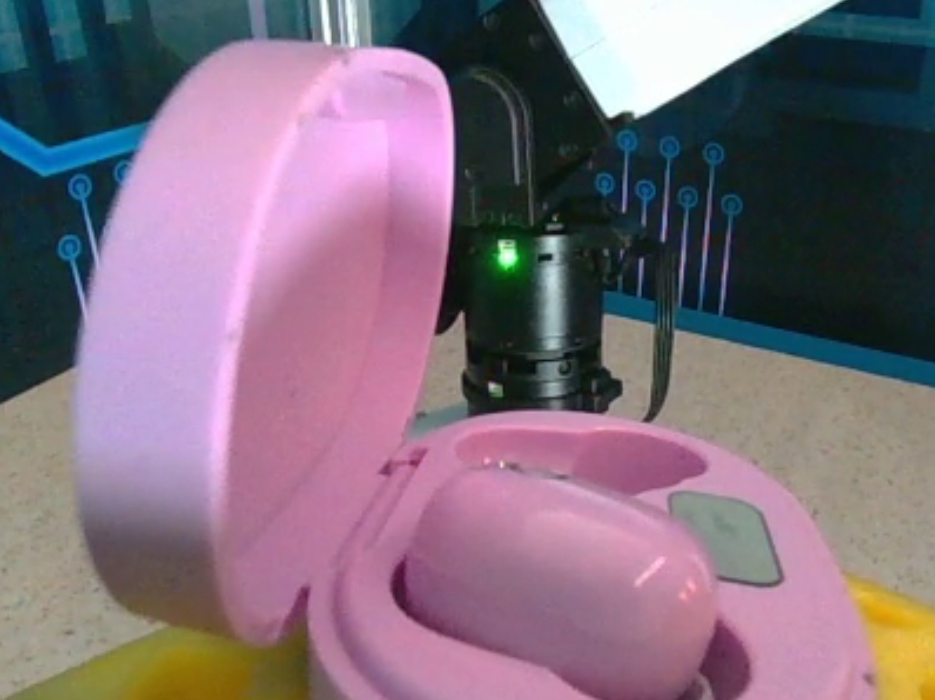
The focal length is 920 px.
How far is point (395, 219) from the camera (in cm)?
9.0
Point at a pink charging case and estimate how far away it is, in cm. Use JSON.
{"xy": [207, 431], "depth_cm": 4.4}
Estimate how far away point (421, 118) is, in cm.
8.4
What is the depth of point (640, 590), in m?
0.06
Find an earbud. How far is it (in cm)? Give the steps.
Position in the image: (562, 574)
Edge pixels: (420, 517), (711, 637)
Size in pixels = √((711 − 420)² + (637 − 517)²) = 315 px
True size ≈ 2.0 cm
Depth = focal length × true size ÷ size in pixels = 920 × 2.0 ÷ 315 = 5.8 cm
